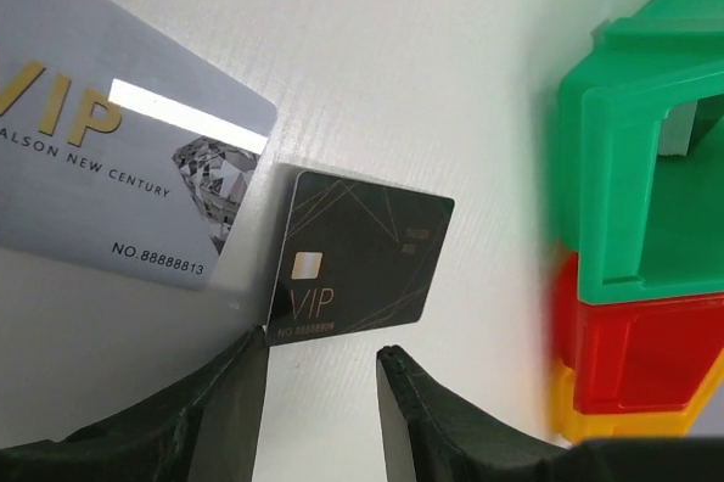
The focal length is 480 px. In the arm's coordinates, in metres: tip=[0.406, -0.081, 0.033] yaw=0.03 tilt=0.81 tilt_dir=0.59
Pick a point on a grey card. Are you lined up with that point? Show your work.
Grey card: at (104, 150)
Going straight down, the gripper lands at: (288, 336)
Error right in the image ≈ -0.045 m
Error up in the image ≈ 0.066 m
Image right, in the arm's axes = (cos(yaw), sin(yaw)) = (cos(0.03), sin(0.03)) = (1.000, 0.030)
Image up, in the arm's axes = (-sin(yaw), cos(yaw)) = (-0.030, 1.000)
Move = error right * image right + error up * image up = -0.045 * (1.000, 0.030) + 0.066 * (-0.030, 1.000) = (-0.047, 0.065) m
Goal = tip + move = (0.406, -0.081) + (-0.047, 0.065) = (0.359, -0.016) m
Length of the move = sqrt((-0.047)^2 + 0.065^2) = 0.080 m
Lined up (within 0.02 m)? 0.080 >= 0.02, so no
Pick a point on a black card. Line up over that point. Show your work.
Black card: at (363, 244)
Going straight down, the gripper lands at: (288, 336)
Error right in the image ≈ 0.032 m
Error up in the image ≈ 0.025 m
Image right, in the arm's axes = (cos(yaw), sin(yaw)) = (cos(0.03), sin(0.03)) = (1.000, 0.030)
Image up, in the arm's axes = (-sin(yaw), cos(yaw)) = (-0.030, 1.000)
Move = error right * image right + error up * image up = 0.032 * (1.000, 0.030) + 0.025 * (-0.030, 1.000) = (0.031, 0.026) m
Goal = tip + move = (0.406, -0.081) + (0.031, 0.026) = (0.437, -0.055) m
Length of the move = sqrt(0.031^2 + 0.026^2) = 0.040 m
Lined up before the move (within 0.02 m)? 0.040 >= 0.02, so no
